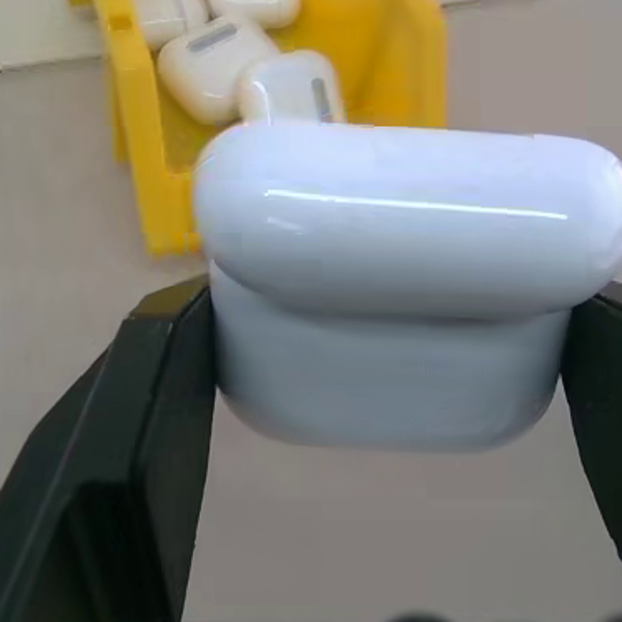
Give your best guess for how wide the white case is. [cm]
Answer: Something like 4.6 cm.
Which one is more distant from the lens: the white case or the bin?
Answer: The bin is further away.
What is the Euclidean distance between the white case and the bin? [cm]
Answer: I get 16.5 cm.
